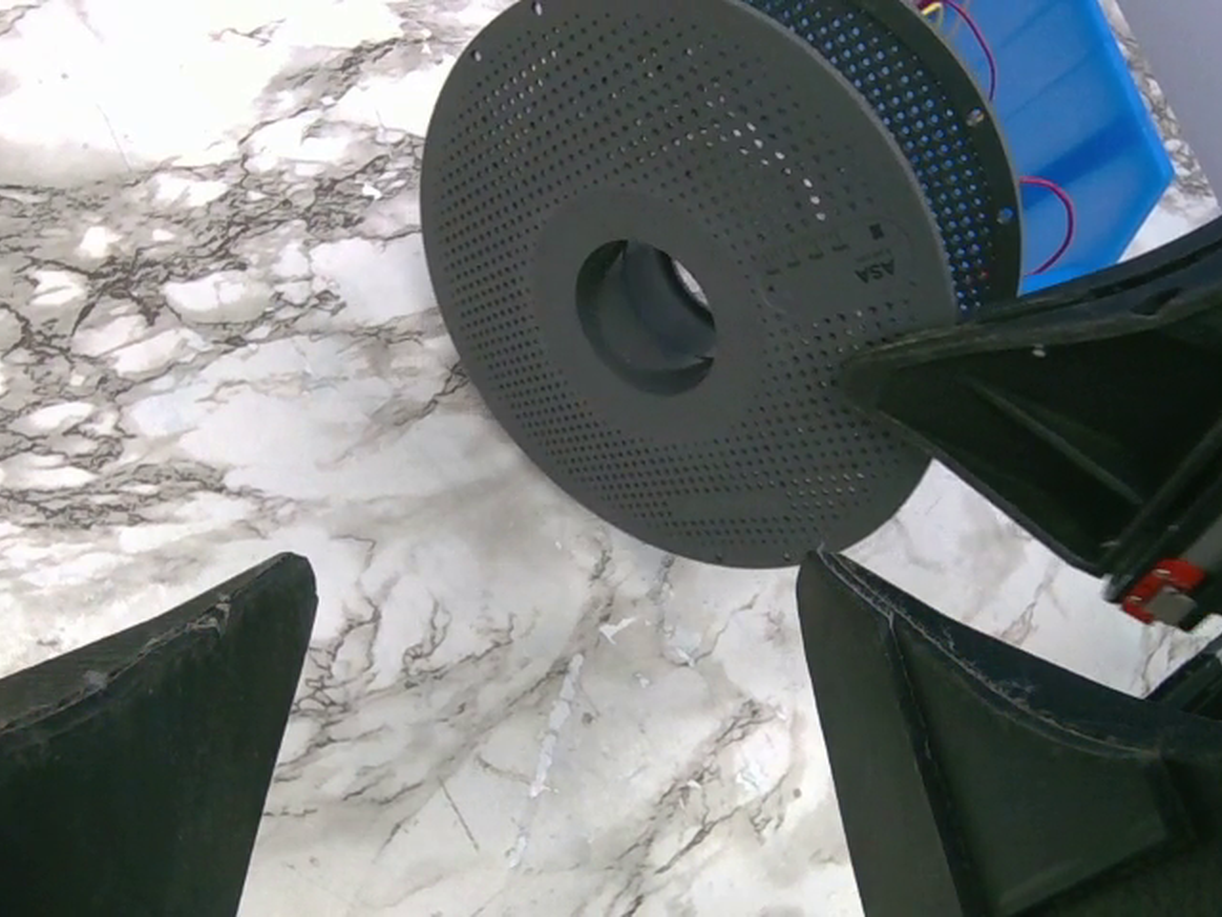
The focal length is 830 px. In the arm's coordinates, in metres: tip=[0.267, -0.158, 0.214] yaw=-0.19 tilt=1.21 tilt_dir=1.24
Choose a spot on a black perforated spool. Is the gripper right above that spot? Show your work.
Black perforated spool: pixel (650, 128)
Going straight down, the gripper lands at: (390, 660)
Gap right in the picture ≈ 0.036 m
Gap up in the picture ≈ 0.132 m
Picture right, in the arm's axes = (cos(yaw), sin(yaw)) = (cos(-0.19), sin(-0.19)) = (0.982, -0.189)
Picture up, in the arm's axes = (-sin(yaw), cos(yaw)) = (0.189, 0.982)
Move = gap right * picture right + gap up * picture up = 0.036 * (0.982, -0.189) + 0.132 * (0.189, 0.982) = (0.060, 0.123) m
Target = tip + move = (0.267, -0.158) + (0.060, 0.123) = (0.327, -0.035) m
Length of the move = sqrt(0.060^2 + 0.123^2) = 0.137 m
Lined up (within 0.02 m)? 0.137 >= 0.02, so no
